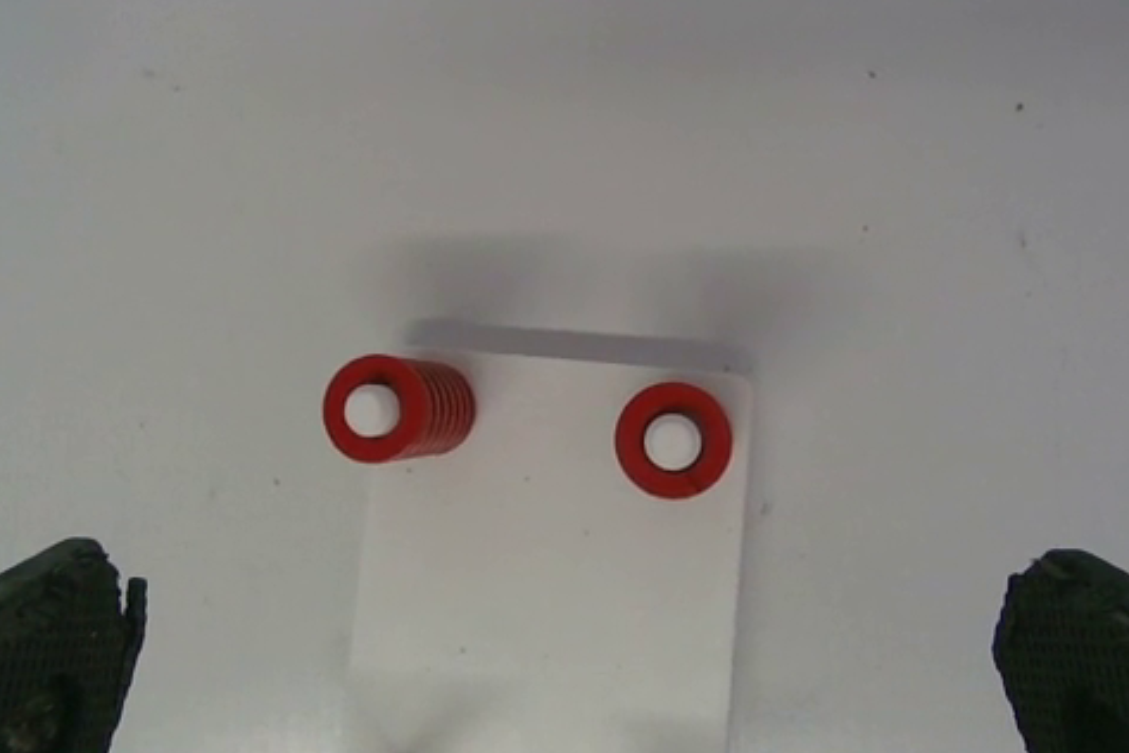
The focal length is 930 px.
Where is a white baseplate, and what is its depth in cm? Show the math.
Pixel: (540, 663)
Edges: (356, 594), (733, 622)
Size in the image = √((733 - 356)² + (622 - 594)²) = 378 px
Real size ≈ 11.9 cm
Depth = focal length · real size / size in the image = 930 · 11.9 / 378 = 29.3 cm
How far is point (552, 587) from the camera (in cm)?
28.9
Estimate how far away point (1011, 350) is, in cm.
28.8
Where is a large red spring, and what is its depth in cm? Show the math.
Pixel: (393, 409)
Edges: (399, 357), (399, 459)
Size in the image = 459 - 357 = 102 px
Real size ≈ 2.7 cm
Depth = focal length · real size / size in the image = 930 · 2.7 / 102 = 24.6 cm
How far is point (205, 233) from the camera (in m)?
0.342
